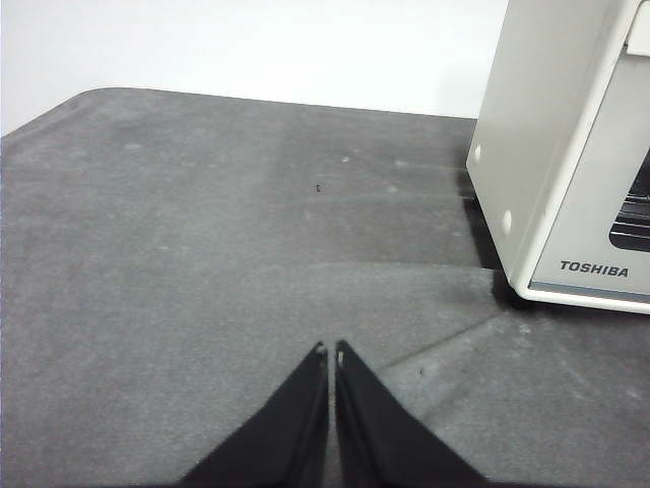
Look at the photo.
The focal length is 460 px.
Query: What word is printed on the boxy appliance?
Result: Toshiba
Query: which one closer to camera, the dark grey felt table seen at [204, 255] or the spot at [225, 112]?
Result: Should be the dark grey felt table seen at [204, 255].
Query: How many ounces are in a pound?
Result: 16 ounces
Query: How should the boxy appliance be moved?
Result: Support it from underneath on both sides and keep it upright.
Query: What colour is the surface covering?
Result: Dark grey
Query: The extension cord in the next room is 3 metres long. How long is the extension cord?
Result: The extension cord is 3 metres long.
